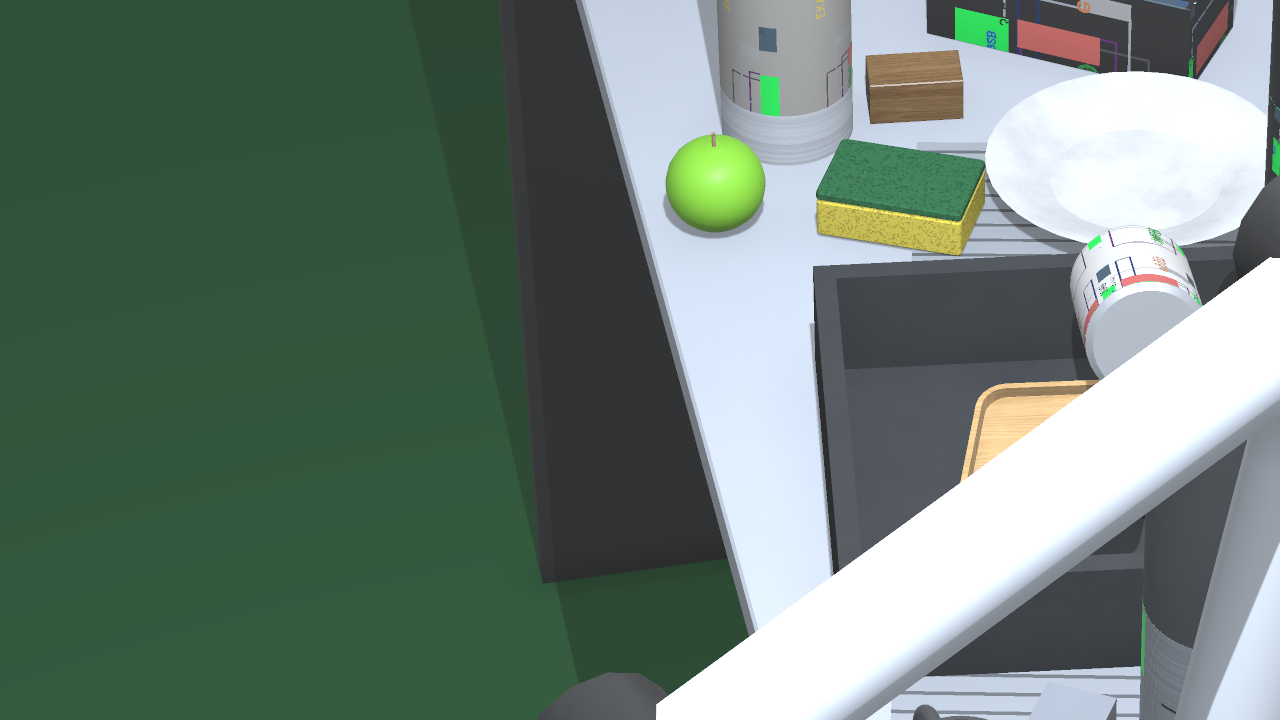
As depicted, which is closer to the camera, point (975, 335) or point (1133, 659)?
point (1133, 659)

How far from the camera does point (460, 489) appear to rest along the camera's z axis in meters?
4.464

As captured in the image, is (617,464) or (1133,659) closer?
(1133,659)

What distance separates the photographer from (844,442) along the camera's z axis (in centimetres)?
288.8

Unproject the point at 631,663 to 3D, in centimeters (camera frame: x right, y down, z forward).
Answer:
(-0.7, 26.5, 426.7)

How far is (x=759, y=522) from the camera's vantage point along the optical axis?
2.952 m

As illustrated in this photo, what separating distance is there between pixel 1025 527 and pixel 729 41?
976 mm

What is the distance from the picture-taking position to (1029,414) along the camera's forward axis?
2.945 metres

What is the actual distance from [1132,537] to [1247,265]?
0.598m

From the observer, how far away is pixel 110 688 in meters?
4.270

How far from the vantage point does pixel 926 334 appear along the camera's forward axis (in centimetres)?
304.3

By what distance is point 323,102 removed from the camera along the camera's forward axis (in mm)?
4956

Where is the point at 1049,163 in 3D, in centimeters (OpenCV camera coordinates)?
(27.0, -12.9, 321.7)

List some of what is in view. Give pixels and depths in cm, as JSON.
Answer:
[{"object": "plate", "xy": [1130, 156], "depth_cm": 322.1}, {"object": "sponge", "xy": [900, 197], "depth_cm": 314.5}]

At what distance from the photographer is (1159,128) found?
324.3cm

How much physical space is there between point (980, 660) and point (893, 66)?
57.6 centimetres

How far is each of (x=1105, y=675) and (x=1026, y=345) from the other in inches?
11.57

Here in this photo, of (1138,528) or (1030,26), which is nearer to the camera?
(1138,528)
